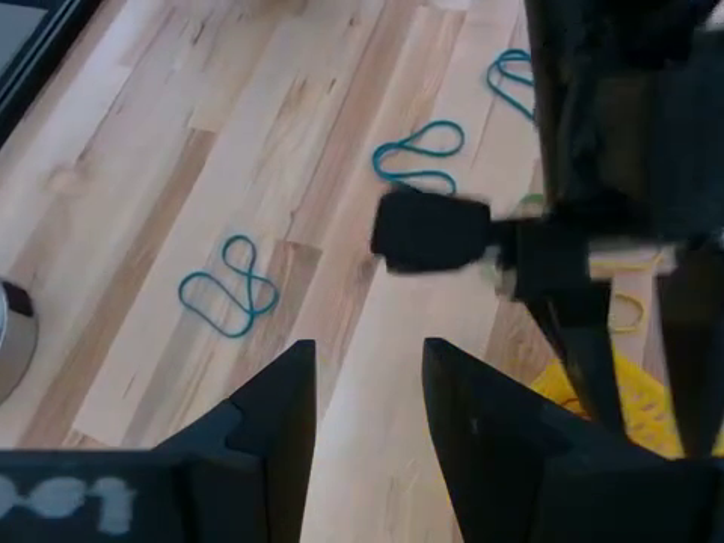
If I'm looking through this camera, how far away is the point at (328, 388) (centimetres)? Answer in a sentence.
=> The camera is separated from the point at (328, 388) by 32.6 cm.
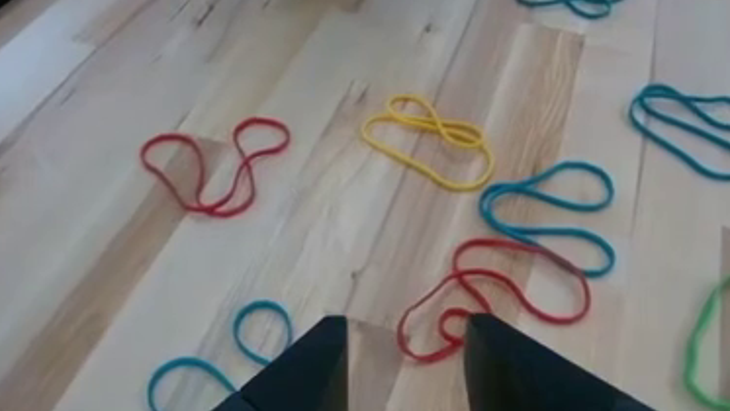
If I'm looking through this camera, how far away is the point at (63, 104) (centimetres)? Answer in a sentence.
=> The camera is separated from the point at (63, 104) by 38.7 cm.
